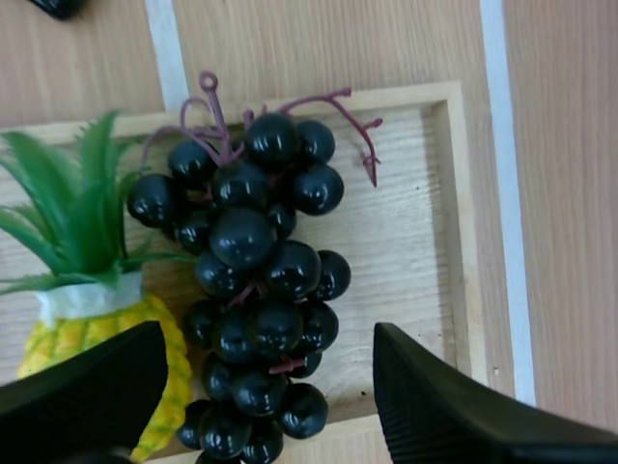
depth of the grapes at pixel column 246, row 237 -> 0.118 m
depth of the surface at column 576, row 234 -> 0.212 m
depth of the surface at column 148, row 285 -> 0.178 m
depth of the tray at pixel column 406, row 241 -> 0.192 m
depth of the surface at column 377, row 162 -> 0.185 m
depth of the surface at column 511, row 244 -> 0.208 m
